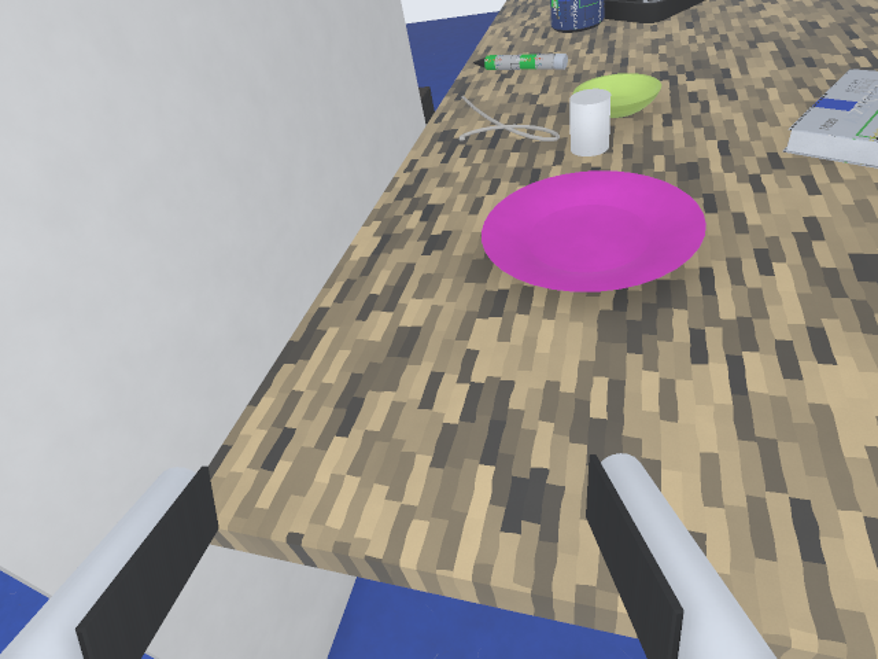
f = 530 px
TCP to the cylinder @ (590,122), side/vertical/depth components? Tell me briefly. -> Travel 14.4 cm to the right, 10.8 cm up and 38.9 cm forward.
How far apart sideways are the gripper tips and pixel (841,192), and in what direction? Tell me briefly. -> 29.8 cm to the right, approximately.
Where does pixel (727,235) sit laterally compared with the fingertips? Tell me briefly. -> About 21.0 cm to the right.
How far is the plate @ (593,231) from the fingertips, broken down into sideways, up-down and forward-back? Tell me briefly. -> To get to the plate @ (593,231): 12.5 cm to the right, 2.6 cm up and 29.0 cm forward.
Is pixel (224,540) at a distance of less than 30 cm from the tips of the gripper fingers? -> Yes.
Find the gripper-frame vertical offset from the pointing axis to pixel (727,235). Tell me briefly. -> Approximately 2.6 cm up.
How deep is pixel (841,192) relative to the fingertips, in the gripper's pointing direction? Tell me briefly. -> Pixel (841,192): 28.3 cm.
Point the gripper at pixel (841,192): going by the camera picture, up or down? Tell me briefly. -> Up, toward pixel (841,192).
